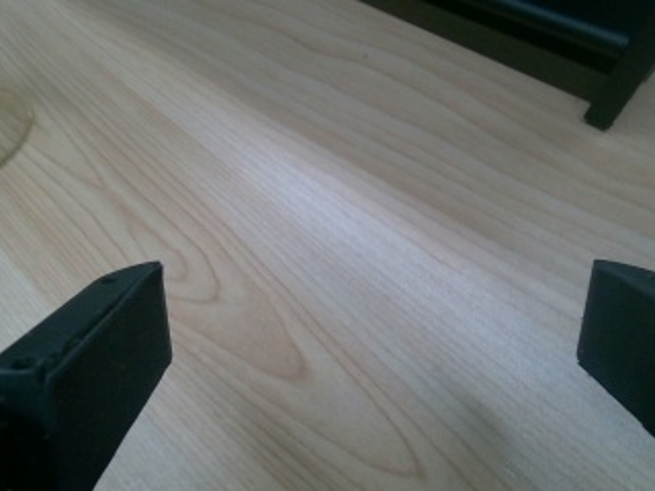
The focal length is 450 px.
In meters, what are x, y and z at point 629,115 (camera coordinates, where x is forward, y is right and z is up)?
(0.171, 0.117, 0.051)

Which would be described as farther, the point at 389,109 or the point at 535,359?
the point at 389,109

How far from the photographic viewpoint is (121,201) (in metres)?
0.160

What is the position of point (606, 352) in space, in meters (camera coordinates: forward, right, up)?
(0.084, 0.053, -0.021)

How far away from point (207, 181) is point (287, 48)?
80mm

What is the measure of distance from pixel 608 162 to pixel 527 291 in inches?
2.55

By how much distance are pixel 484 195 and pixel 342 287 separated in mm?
61

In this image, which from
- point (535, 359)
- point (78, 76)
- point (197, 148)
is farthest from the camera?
point (78, 76)

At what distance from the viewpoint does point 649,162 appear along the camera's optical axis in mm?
160

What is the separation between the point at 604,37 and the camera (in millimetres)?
150

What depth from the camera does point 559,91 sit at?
0.180 meters

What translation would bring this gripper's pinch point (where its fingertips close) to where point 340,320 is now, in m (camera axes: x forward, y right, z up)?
(0.022, -0.005, -0.014)

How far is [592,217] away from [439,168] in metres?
0.054

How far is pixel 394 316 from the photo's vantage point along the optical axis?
134 mm

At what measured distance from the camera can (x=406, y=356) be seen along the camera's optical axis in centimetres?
12.8

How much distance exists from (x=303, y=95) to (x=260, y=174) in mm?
45

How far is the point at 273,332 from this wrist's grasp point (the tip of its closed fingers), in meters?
0.037

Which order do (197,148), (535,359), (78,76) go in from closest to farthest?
(535,359), (197,148), (78,76)

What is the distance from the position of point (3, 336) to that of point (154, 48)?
0.140m

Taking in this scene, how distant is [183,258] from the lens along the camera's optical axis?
147 mm

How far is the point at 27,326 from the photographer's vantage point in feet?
0.448

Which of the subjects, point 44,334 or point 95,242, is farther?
point 95,242

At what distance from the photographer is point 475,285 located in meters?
0.138

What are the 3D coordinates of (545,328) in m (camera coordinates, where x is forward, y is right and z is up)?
(0.130, 0.064, -0.024)

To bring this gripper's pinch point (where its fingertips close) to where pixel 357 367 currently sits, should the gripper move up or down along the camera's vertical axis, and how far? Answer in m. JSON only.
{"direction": "down", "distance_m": 0.026}

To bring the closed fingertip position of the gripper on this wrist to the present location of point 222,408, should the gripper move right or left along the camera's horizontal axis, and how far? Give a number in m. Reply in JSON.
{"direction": "left", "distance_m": 0.038}

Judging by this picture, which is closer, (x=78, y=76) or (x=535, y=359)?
(x=535, y=359)
